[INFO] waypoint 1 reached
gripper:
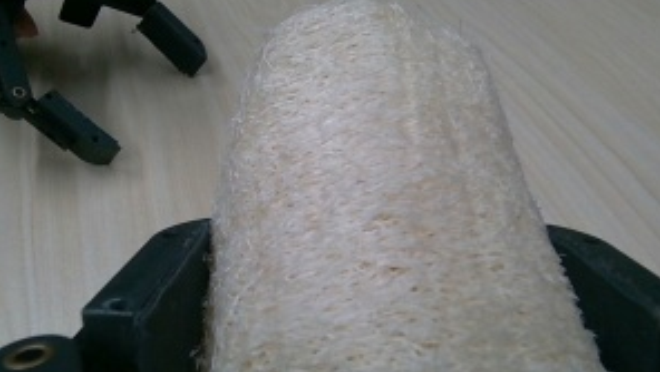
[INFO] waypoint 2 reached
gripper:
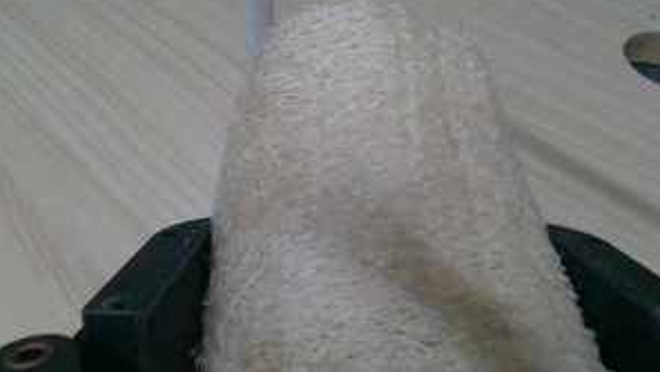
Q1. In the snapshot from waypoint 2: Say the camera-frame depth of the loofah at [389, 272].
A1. 67mm

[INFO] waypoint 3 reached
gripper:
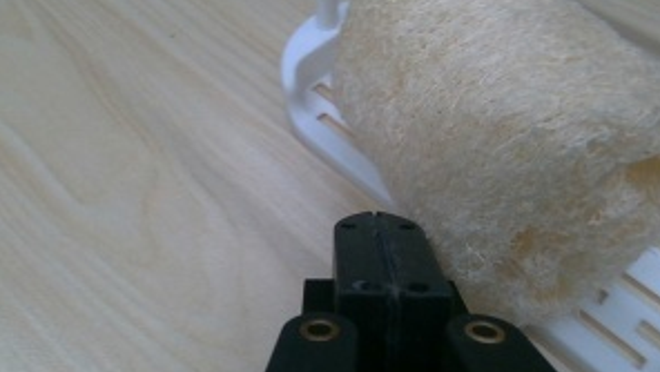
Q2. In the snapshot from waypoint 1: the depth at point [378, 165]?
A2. 78mm

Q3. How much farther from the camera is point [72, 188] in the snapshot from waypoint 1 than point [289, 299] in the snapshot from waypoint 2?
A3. 179mm

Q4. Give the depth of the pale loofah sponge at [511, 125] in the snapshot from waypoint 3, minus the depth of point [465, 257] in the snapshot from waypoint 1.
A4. 24mm

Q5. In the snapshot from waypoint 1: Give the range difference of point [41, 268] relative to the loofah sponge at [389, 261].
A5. 147mm

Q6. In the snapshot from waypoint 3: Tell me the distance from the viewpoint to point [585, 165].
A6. 91mm

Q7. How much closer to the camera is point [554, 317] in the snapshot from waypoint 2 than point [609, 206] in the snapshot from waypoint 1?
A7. 164mm

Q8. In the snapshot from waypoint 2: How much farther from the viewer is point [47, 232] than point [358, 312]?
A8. 94mm

